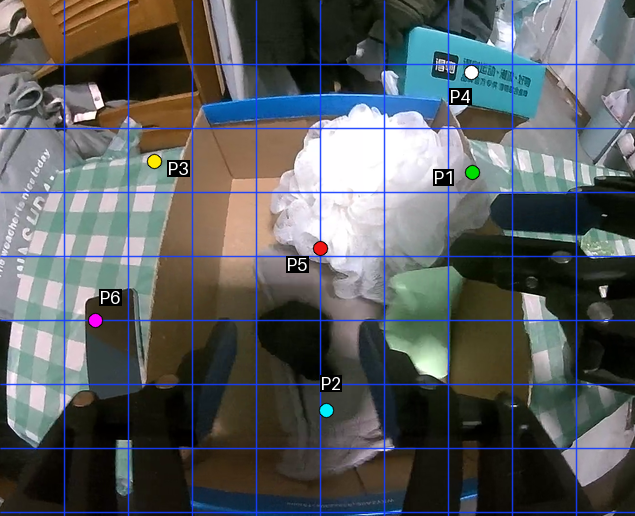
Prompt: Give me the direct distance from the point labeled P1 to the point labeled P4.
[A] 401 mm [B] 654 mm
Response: [A] 401 mm

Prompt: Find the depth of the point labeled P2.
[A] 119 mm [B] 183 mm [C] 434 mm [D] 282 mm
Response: [B] 183 mm

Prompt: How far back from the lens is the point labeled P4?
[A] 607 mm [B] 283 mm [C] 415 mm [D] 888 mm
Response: [C] 415 mm

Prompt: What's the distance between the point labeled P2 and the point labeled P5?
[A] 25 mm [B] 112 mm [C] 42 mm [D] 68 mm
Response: [B] 112 mm

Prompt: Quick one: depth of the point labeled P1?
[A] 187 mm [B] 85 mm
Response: [A] 187 mm

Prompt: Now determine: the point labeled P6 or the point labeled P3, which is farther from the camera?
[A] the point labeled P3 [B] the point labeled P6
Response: [A] the point labeled P3

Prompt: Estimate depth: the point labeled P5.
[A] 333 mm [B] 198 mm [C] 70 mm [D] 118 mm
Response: [B] 198 mm

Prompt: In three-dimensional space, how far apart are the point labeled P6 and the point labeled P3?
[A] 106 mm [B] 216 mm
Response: [B] 216 mm

